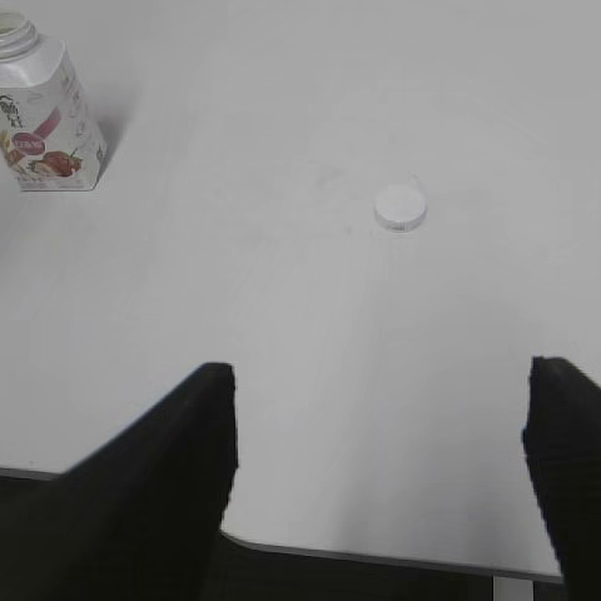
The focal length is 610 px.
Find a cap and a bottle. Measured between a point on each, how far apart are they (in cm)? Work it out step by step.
Cap: pixel (400, 208), depth ~ 45.6 cm
Bottle: pixel (41, 119), depth ~ 40.0 cm
Gap in the image plane ~ 23.7 cm
Depth gap = 45.6 - 40.0 = 5.6 cm
Total distance = sqrt(gap in the image plane**2 + depth gap**2) = sqrt(23.7**2 + 5.6**2) = 24.4 cm
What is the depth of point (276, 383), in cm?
37.3
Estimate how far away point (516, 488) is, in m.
0.34
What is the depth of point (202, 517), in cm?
10.1
